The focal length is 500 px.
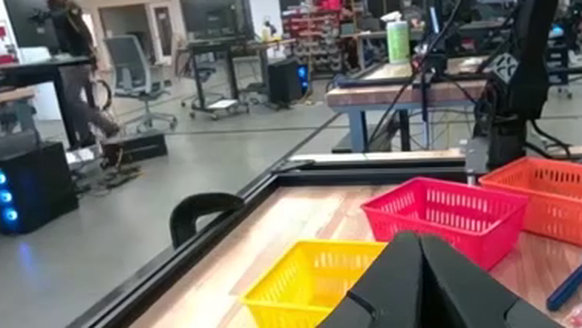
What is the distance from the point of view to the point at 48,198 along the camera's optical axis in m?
3.22

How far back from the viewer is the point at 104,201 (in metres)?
3.51

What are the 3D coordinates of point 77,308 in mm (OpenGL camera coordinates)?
(-860, -595, -2173)

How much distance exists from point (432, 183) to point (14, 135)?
128.86 inches

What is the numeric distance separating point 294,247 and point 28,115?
3.48m

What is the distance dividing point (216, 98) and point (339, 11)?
143.3 centimetres

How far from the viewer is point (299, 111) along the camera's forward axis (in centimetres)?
460.9

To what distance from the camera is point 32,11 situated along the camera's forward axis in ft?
12.14

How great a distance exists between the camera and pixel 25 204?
10.100 feet

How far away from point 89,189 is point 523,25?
140.84 inches

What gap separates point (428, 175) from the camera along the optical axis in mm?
739

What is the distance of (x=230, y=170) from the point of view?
374.8 centimetres

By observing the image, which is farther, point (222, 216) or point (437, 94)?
point (437, 94)

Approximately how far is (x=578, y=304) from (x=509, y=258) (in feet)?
0.33

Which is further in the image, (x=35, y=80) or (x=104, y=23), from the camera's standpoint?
(x=104, y=23)

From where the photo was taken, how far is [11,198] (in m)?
3.03

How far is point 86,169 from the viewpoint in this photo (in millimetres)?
3847

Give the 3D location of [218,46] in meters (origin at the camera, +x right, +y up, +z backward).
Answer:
(-0.611, 1.022, -4.533)

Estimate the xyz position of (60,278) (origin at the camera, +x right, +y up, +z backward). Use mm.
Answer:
(-1055, -534, -2487)

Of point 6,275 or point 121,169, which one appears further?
point 121,169

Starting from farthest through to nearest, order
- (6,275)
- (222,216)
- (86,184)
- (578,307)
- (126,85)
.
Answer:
(126,85)
(86,184)
(6,275)
(222,216)
(578,307)

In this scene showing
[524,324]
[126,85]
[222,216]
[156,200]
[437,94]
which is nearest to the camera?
[524,324]

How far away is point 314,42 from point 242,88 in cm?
84.8
